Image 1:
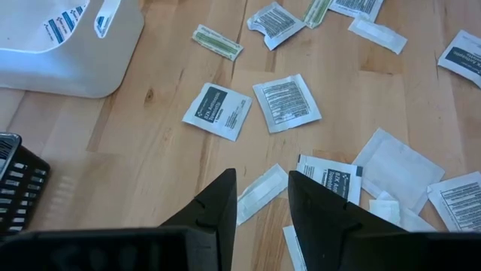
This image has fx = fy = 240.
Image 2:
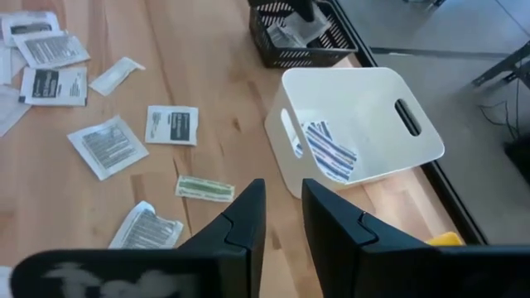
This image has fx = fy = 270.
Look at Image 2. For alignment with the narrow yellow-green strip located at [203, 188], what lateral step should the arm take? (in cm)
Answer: Left by 7.3 centimetres.
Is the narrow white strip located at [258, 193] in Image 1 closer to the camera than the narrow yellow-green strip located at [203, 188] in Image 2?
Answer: Yes.
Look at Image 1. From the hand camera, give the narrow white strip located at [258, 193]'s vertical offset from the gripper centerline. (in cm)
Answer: Down by 6.3 centimetres.
